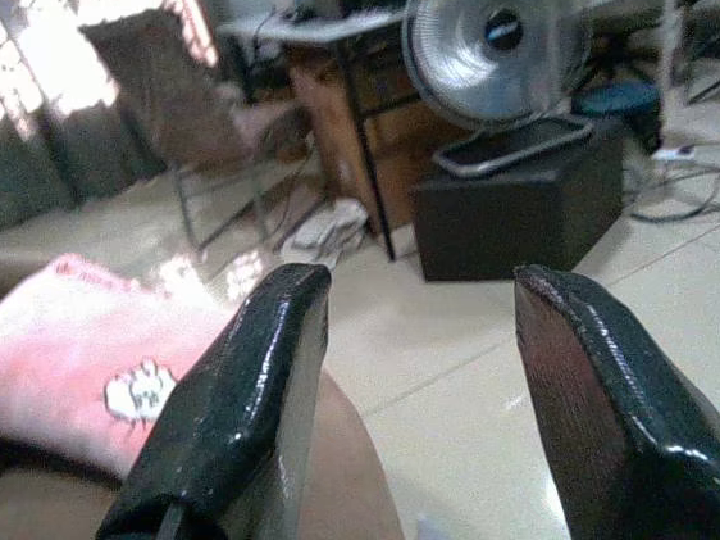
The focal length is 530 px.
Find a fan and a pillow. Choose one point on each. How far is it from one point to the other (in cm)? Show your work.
Fan: pixel (495, 26), depth ~ 111.8 cm
Pillow: pixel (76, 361), depth ~ 58.5 cm
Offset in the image plane ~ 82.7 cm
Depth offset = 111.8 - 58.5 = 53.3 cm
Straight-line distance = sqrt(offset in the image plane**2 + depth offset**2) = sqrt(82.7**2 + 53.3**2) = 98.4 cm
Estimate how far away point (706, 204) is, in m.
1.39
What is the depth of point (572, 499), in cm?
7.6
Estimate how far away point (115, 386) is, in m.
0.56
